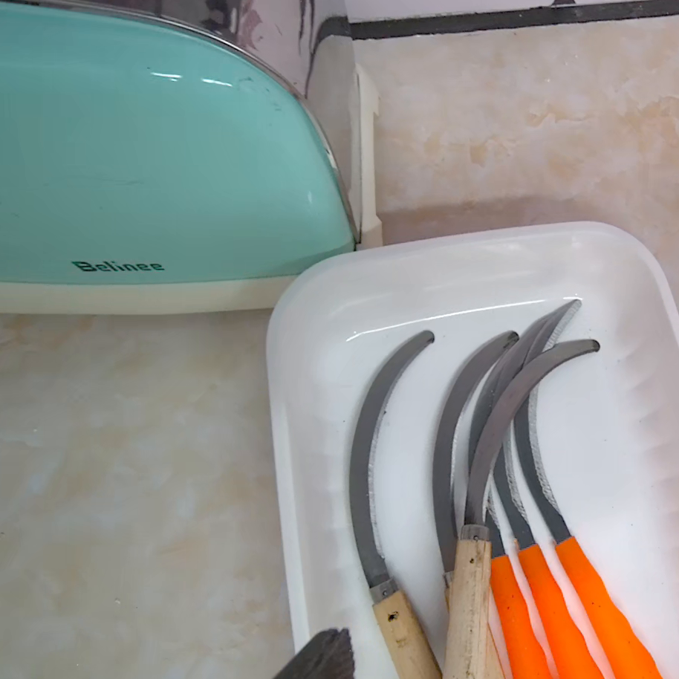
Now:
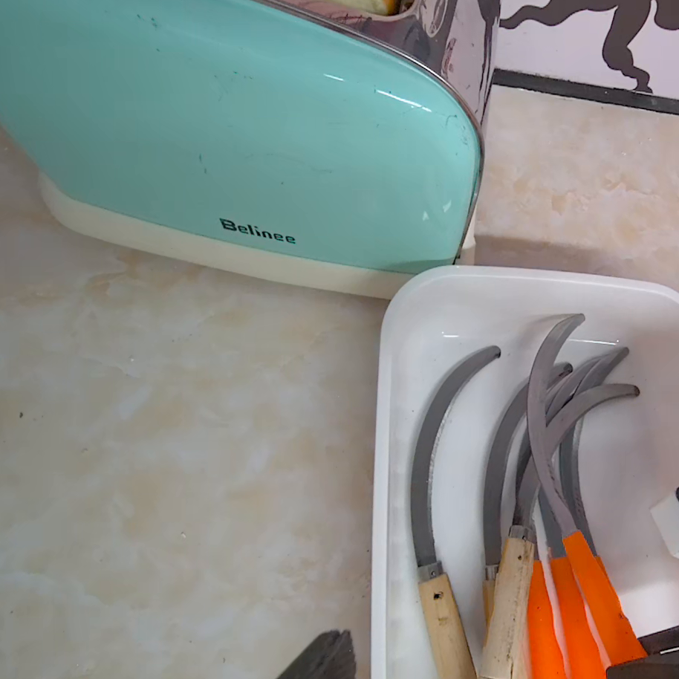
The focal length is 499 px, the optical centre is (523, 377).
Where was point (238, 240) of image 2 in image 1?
[103, 280]
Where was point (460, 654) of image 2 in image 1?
[426, 674]
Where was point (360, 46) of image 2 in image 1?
[88, 18]
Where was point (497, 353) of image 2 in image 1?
[430, 337]
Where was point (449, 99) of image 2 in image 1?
[232, 59]
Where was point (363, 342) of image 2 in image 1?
hidden
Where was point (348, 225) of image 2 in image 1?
[206, 237]
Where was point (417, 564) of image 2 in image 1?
[368, 586]
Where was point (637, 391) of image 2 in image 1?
[596, 344]
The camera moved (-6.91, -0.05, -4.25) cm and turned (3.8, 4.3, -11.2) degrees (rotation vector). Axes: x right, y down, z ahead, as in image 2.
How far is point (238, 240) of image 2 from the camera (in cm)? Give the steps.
In image 1: (103, 280)
Lens distortion: small, but non-square pixels can throw off triangulation
Depth ≈ 31.8 cm
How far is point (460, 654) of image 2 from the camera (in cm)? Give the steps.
In image 1: (426, 674)
Lens distortion: small, but non-square pixels can throw off triangulation
Depth ≈ 31.2 cm
